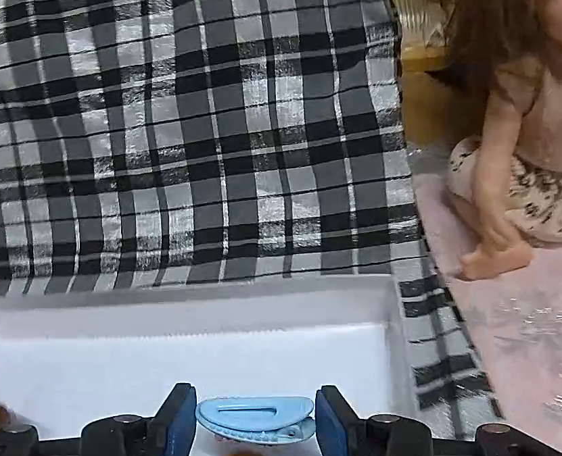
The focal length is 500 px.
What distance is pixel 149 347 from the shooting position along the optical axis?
0.26 meters

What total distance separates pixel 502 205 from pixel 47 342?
0.922 ft

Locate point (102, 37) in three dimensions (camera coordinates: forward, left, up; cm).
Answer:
(31.1, 11.9, 13.2)

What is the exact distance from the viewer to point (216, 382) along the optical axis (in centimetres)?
23.9

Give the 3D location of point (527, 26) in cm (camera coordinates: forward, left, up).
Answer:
(24.2, -13.7, 11.5)

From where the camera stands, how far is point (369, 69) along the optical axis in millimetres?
301

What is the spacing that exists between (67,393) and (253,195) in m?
0.17

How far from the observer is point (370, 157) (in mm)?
308

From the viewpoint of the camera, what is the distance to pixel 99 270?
334 millimetres

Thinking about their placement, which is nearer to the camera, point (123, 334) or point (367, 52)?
point (123, 334)

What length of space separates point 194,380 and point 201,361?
0.46 inches

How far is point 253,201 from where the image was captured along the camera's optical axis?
33.3 centimetres

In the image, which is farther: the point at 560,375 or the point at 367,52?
the point at 367,52

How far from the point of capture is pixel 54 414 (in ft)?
0.77

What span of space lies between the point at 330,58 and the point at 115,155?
0.16 metres

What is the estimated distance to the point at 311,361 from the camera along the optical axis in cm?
23.9

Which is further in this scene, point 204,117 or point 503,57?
point 204,117

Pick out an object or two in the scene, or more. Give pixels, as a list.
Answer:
- light blue hair clip (255, 421)
